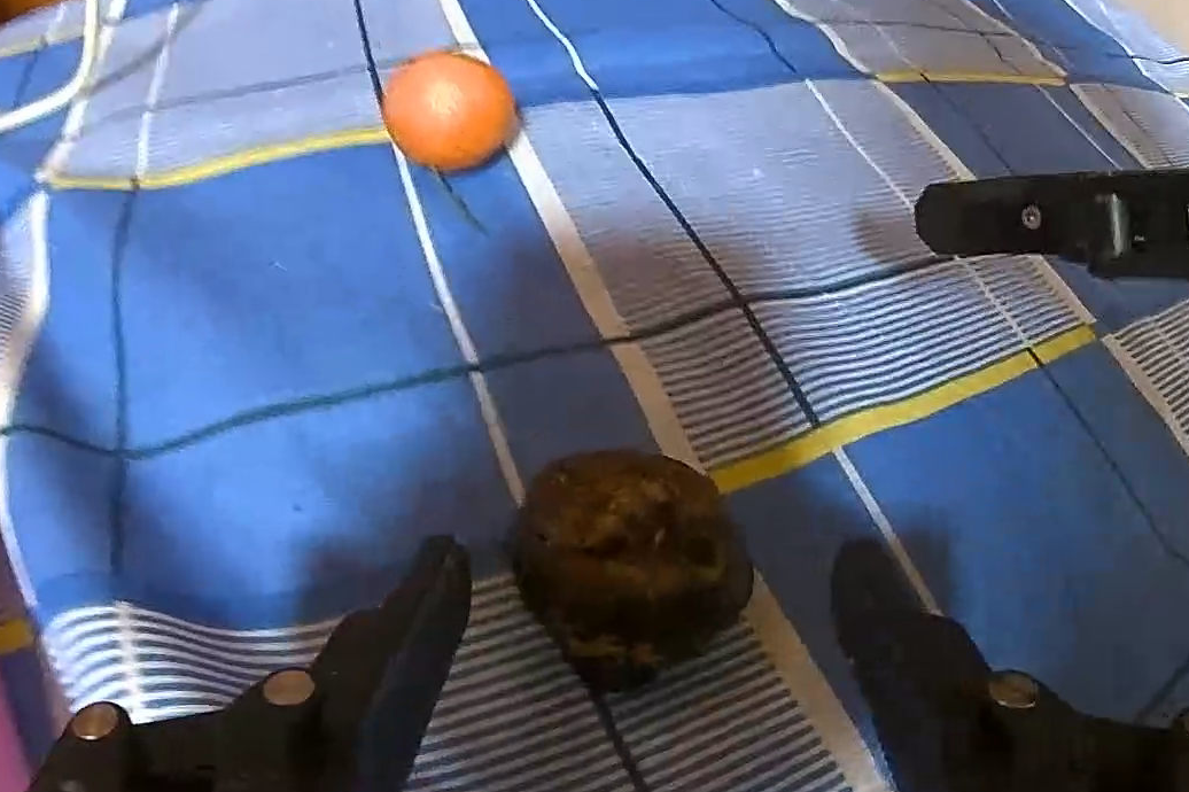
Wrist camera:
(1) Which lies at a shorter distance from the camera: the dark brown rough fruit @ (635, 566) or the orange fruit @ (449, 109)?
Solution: dark brown rough fruit
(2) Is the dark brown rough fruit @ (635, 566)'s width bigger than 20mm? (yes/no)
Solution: yes
